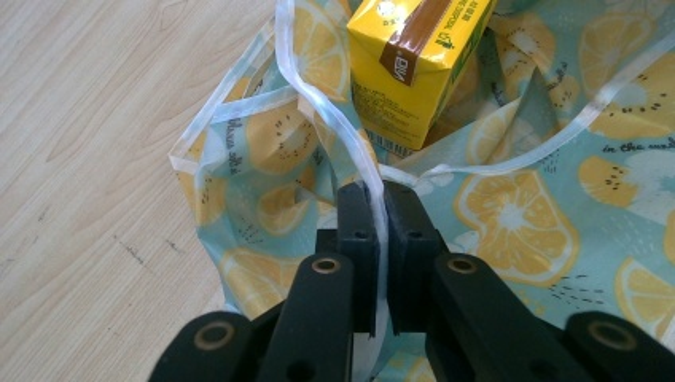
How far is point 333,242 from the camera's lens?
0.290 ft

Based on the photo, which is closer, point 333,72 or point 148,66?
point 333,72

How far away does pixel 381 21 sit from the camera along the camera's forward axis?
0.387ft

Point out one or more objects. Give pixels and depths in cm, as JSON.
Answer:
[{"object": "carton", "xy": [413, 54], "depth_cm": 11.6}]

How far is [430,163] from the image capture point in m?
0.195

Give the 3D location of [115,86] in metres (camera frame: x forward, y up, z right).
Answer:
(0.250, 0.076, -0.161)

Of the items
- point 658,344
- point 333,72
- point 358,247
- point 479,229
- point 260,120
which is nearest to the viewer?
point 658,344

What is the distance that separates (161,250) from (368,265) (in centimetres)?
18.8

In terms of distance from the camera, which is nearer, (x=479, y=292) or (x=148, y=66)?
(x=479, y=292)

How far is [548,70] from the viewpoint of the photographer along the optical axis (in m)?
0.192

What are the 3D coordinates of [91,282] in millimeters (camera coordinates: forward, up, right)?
(222, -60, -159)

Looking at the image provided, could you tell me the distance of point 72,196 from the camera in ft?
0.772

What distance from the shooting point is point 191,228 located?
223mm

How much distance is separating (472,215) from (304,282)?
0.138 m

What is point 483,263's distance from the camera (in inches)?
2.80

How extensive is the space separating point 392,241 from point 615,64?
0.175 meters

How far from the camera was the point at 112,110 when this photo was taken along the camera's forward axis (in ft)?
0.807

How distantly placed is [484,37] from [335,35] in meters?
0.129
